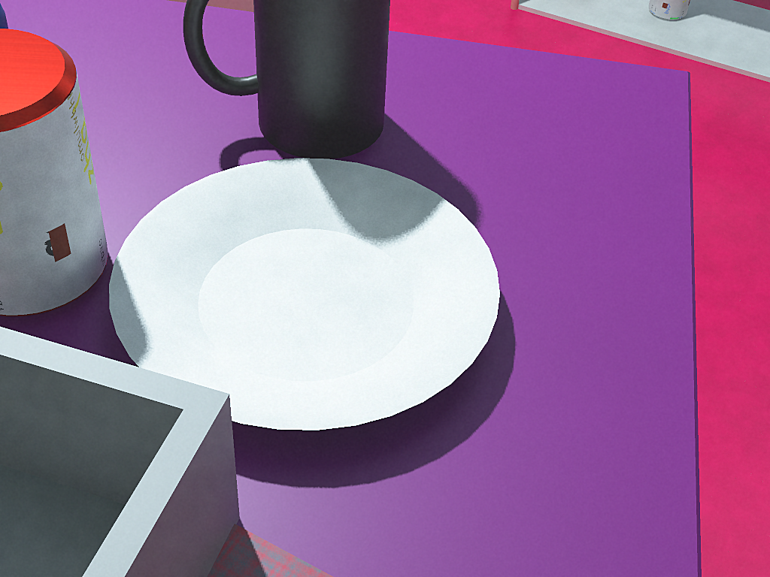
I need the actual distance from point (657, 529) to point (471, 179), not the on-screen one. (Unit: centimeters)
22.5
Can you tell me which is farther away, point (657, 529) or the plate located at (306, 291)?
plate located at (306, 291)
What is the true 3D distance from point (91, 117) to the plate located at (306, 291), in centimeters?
18.6
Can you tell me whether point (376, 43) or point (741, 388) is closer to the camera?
point (376, 43)
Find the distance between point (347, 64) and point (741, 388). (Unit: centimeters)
119.2
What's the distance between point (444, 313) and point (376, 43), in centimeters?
15.2
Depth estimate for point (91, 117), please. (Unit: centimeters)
62.2
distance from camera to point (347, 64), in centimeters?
56.6
